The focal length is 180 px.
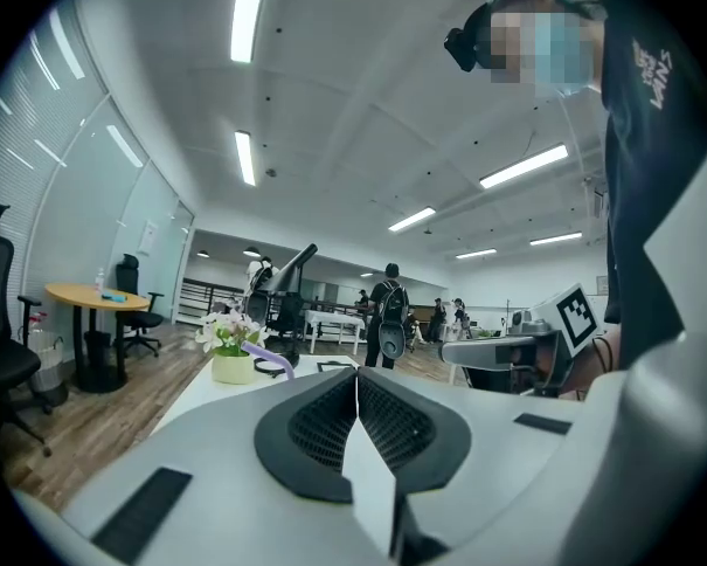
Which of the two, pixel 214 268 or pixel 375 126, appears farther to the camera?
pixel 214 268

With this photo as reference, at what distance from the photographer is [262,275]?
2413 millimetres

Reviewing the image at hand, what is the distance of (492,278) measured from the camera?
4.878 meters

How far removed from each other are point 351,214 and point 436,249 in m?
3.338

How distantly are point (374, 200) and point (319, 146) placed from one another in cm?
186.8

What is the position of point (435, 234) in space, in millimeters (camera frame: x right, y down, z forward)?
(2479, -1472, 4978)

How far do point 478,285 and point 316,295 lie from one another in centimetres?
534.3

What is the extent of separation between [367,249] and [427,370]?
3473 millimetres

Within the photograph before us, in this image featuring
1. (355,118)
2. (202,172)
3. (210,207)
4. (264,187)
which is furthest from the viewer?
(264,187)

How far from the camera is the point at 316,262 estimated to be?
5.378 metres

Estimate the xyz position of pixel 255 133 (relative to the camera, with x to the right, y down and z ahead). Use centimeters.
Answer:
(-179.8, -273.9, 241.2)

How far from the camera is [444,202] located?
3637 mm

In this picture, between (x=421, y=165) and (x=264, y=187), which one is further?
(x=264, y=187)

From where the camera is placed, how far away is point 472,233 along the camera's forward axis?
171.94 inches

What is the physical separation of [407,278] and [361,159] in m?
3.985

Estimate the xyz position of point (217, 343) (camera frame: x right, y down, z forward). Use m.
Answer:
(-0.353, 0.158, 0.382)

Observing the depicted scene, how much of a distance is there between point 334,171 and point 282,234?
6.323 ft

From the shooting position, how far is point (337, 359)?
800 mm

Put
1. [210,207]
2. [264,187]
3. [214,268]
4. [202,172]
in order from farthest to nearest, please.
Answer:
[214,268], [264,187], [210,207], [202,172]

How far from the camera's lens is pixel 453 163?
256.1 cm

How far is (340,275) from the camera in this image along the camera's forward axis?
5.613 metres

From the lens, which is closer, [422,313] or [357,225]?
[357,225]

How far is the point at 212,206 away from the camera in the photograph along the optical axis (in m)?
3.283
